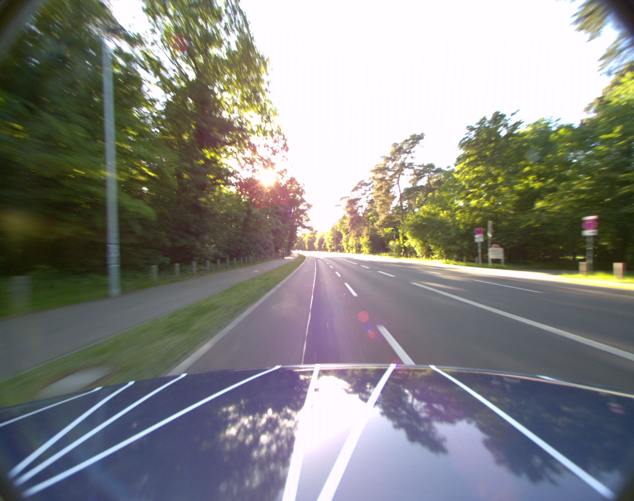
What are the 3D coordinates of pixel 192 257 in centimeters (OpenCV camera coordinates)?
(-897, 35, 1592)

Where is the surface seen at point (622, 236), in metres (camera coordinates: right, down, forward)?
(25.48, -1.41, 18.67)

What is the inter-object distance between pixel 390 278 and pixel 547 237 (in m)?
17.2

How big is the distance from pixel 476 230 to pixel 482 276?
9.96m

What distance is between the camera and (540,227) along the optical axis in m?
17.8

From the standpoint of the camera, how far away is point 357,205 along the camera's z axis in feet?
200

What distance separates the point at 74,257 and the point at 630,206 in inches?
1333

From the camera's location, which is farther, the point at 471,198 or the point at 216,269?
the point at 471,198

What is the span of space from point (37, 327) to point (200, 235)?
1152 centimetres

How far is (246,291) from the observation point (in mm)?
9475

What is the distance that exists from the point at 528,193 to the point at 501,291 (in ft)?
81.1

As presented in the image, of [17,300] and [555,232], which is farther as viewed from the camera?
[555,232]

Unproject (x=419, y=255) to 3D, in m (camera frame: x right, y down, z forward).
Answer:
(14.47, 0.40, 31.68)

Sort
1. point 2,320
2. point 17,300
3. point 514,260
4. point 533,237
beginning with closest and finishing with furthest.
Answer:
point 2,320 < point 17,300 < point 533,237 < point 514,260

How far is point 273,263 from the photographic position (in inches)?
1065

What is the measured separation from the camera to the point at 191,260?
16331 mm

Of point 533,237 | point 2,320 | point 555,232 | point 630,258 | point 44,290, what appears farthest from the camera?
point 630,258

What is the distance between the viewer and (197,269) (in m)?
16.0

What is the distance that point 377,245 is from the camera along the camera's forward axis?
6016 cm

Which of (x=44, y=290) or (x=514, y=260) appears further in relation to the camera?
(x=514, y=260)

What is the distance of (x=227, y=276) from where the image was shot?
14262 mm

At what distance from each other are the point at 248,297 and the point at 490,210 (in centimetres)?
2309

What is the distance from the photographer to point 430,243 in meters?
28.5
